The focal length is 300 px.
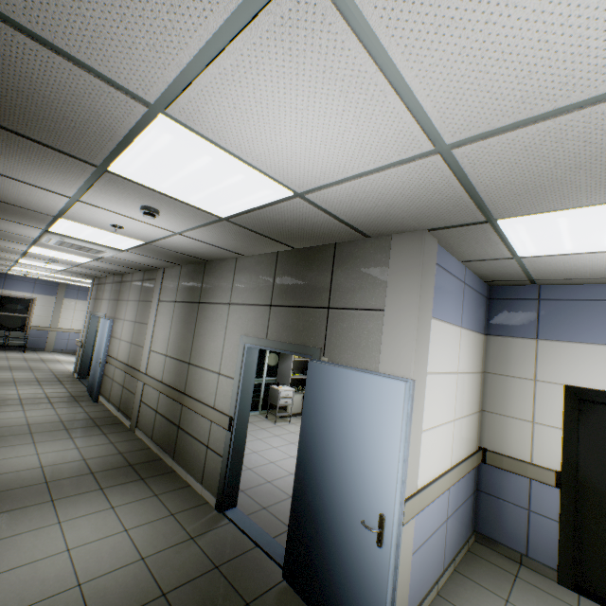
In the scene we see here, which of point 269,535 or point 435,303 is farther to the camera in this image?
point 269,535

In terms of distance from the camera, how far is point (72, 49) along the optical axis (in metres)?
1.19

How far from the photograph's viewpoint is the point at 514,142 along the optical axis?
54.6 inches

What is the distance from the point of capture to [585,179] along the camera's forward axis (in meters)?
1.59

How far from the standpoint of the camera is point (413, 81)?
1.14 metres

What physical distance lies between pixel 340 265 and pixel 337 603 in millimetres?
2834

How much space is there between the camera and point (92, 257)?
6.00 metres

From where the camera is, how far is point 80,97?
1.45 metres

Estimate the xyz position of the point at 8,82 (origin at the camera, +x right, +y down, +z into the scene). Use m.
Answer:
(-1.38, -1.03, 1.42)

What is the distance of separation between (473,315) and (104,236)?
495cm

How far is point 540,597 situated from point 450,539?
937mm

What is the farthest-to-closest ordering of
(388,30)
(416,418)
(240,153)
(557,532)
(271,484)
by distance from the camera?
(271,484)
(557,532)
(416,418)
(240,153)
(388,30)

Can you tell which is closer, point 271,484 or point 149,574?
point 149,574

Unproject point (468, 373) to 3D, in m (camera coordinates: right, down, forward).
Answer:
(1.95, 0.83, 3.57)

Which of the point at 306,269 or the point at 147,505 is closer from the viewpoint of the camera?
the point at 306,269

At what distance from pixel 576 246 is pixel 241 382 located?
12.0ft

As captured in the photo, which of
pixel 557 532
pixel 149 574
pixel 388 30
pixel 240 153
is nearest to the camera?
pixel 388 30

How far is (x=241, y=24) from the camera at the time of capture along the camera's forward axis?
102cm

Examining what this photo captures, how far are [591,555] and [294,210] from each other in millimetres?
4721

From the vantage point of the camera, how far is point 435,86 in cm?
115

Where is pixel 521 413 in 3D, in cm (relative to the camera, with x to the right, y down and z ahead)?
(269, 136, 374)

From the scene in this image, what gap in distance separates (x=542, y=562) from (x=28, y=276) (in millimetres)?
17673

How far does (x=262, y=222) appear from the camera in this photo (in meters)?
2.83
